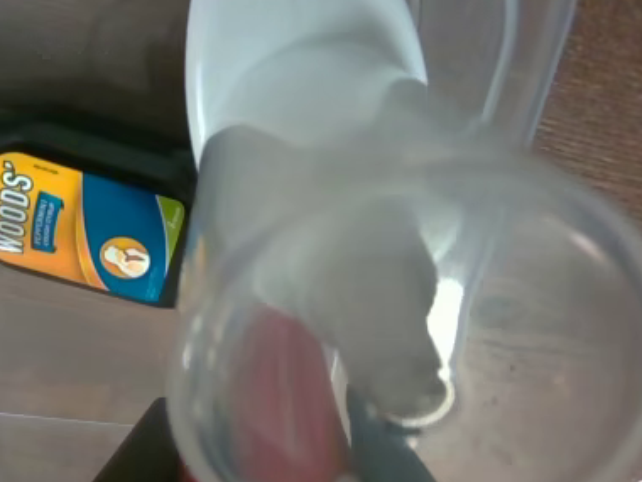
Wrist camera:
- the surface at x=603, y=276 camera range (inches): 8.2
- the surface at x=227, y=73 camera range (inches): 5.7
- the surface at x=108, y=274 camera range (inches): 5.6
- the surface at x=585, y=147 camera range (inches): 7.3
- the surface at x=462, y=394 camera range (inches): 9.1
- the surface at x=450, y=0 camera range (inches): 6.2
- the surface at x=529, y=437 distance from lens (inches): 9.7
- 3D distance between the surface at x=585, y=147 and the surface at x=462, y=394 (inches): 4.1
